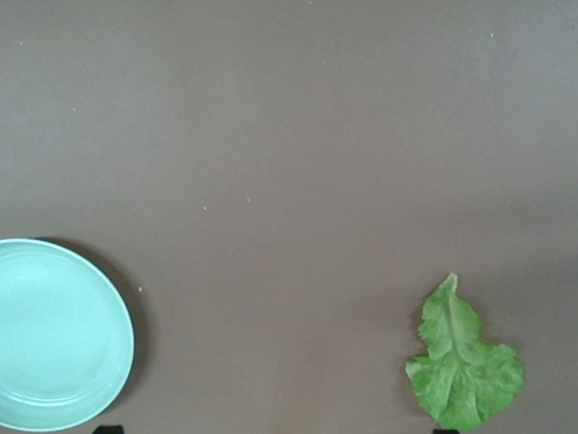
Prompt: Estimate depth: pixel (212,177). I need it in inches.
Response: 20.2

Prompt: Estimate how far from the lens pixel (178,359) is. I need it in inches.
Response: 21.2

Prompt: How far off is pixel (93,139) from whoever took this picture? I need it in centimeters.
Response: 50.9

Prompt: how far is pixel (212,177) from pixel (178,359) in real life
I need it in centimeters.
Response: 19.2

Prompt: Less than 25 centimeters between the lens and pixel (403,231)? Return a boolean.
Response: False

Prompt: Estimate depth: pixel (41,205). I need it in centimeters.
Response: 51.9

